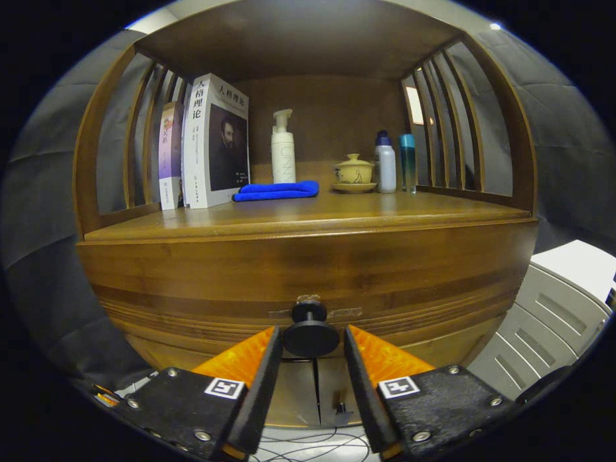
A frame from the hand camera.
i need the depth for the folded blue cloth @ (277, 190)
Measure in millimetres.
350
Identify whichever of the surface at (411, 338) and the teal bottle @ (407, 162) lies farther from the camera.
teal bottle @ (407, 162)
If I'm looking through this camera, how far away is the shut drawer @ (305, 281)? Measure in millimetres.
160
Range to the surface at (332, 202)? Measure in millimetres.
261
Give the depth of the saucer @ (354, 188) relative to the camera. Measure in millimetres.
371
camera distance: the white pump bottle @ (283, 149) less than the surface at (215, 112)? Answer yes or no.
no
